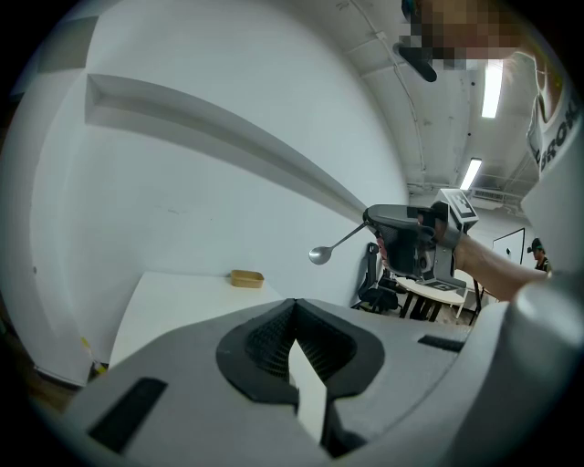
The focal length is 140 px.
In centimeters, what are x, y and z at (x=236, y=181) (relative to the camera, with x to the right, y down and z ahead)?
(-29.1, -26.1, 65.8)

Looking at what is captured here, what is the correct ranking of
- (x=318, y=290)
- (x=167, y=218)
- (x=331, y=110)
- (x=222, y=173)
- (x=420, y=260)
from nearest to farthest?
(x=420, y=260), (x=167, y=218), (x=222, y=173), (x=331, y=110), (x=318, y=290)

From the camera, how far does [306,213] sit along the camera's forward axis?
1007mm

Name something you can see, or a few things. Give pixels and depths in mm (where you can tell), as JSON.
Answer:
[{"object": "spoon", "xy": [322, 255]}, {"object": "small tan box", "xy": [245, 279], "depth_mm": 635}]

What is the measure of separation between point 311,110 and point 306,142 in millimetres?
251

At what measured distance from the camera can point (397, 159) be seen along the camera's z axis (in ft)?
7.35

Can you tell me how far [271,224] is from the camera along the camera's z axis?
2.721ft

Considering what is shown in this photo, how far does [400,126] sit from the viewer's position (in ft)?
5.47

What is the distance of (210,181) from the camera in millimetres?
575

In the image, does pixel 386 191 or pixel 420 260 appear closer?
pixel 420 260

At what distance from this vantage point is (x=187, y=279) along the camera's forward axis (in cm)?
51.7

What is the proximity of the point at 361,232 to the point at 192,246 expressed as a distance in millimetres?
1807

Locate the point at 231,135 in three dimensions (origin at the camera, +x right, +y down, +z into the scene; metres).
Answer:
(-0.318, -0.499, 0.587)

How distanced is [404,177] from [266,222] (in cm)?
404.7

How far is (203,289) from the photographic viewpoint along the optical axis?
0.49 m

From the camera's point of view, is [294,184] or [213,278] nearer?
[213,278]

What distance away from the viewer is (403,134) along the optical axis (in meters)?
1.80

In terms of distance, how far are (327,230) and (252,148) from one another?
86.7cm
